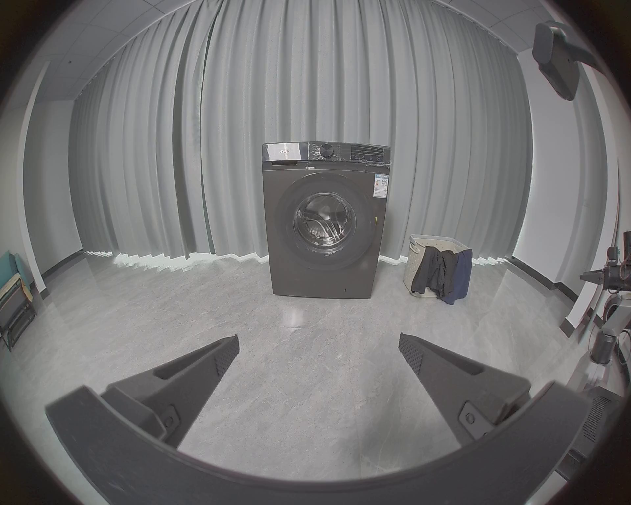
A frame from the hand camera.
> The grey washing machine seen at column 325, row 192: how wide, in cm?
57.9
